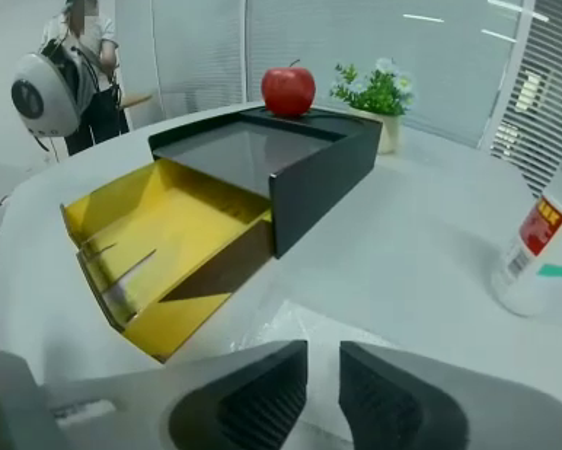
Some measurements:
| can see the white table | yep |
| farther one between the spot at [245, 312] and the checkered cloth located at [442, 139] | not found |
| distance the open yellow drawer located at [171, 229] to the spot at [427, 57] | 83.7 cm |
